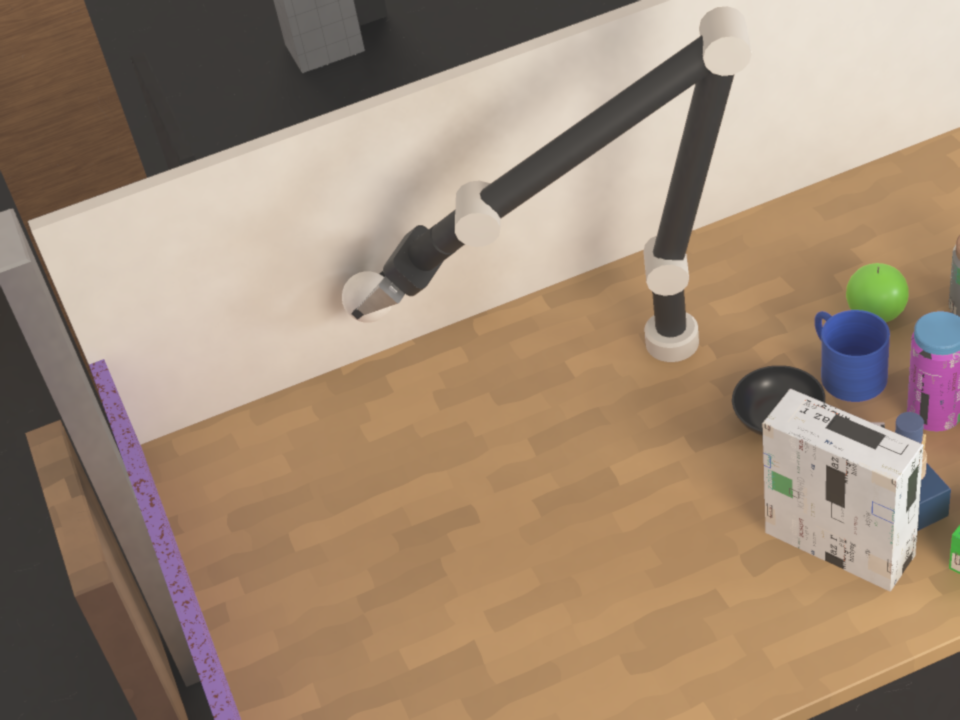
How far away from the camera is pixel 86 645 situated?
320.1cm

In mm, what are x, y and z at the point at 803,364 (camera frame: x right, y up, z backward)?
(422, -6, -2265)

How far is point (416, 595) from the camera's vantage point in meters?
2.091

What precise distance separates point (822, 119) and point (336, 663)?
1.025 m

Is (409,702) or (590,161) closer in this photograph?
(409,702)

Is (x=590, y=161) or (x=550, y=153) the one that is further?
(x=590, y=161)

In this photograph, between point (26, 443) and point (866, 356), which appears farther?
point (26, 443)

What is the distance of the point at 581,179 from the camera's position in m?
2.325

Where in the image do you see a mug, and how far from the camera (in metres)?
(853, 354), 2.260 metres

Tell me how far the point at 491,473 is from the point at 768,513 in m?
0.364

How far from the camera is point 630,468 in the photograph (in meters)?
2.183

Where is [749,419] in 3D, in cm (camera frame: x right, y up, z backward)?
(34.2, -7.6, -220.2)

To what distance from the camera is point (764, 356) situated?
7.493ft

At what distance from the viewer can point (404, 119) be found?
7.040 ft

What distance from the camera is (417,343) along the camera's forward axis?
2388mm

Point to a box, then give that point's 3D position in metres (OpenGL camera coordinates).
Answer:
[841, 488], at (0.402, -0.143, -1.930)

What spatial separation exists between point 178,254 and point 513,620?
0.610 meters

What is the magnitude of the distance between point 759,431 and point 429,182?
525 mm

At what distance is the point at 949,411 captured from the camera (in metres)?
2.125
